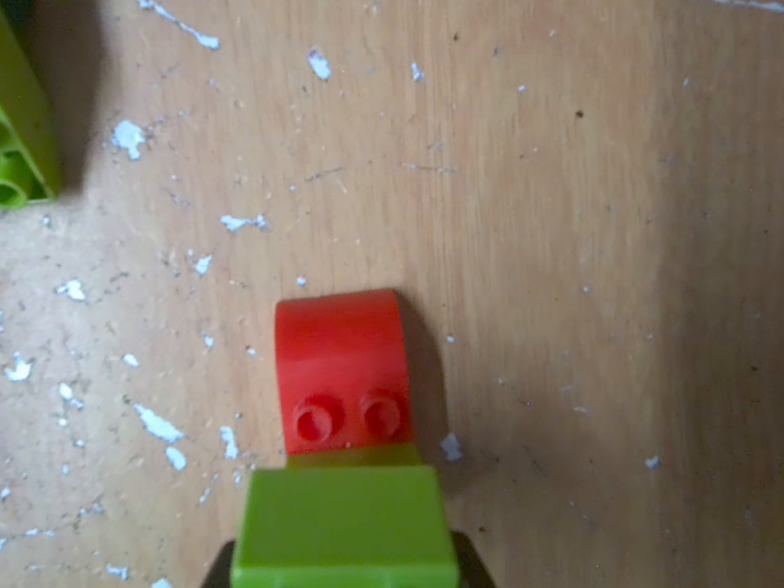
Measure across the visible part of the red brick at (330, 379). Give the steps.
True span: about 3.1 cm
Opposite edges: (278, 385), (407, 372)
Span in the image = sqrt((407 - 278)^2 + (385 - 372)^2) = 130 px
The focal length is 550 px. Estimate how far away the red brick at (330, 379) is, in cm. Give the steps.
Depth = focal length * true span / span in the image = 550 * 3.1 / 130 = 13.1 cm
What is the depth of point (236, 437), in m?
0.152
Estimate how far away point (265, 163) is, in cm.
14.4
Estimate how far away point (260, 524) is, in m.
0.080
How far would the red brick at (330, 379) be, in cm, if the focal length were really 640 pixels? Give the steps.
Depth = focal length * true span / span in the image = 640 * 3.1 / 130 = 15.3 cm
